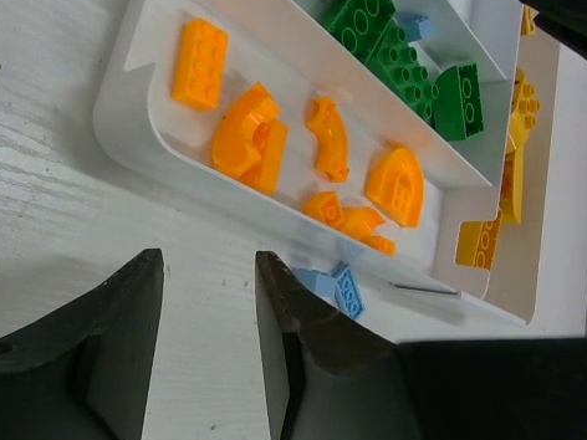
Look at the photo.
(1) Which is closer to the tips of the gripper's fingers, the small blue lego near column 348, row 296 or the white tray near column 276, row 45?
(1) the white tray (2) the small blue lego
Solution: 1
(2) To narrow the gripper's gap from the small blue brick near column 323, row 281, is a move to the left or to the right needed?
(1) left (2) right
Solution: 2
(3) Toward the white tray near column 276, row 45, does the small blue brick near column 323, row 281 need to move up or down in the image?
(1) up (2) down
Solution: 1
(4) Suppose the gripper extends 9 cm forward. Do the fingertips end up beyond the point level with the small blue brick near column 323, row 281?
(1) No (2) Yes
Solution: 2
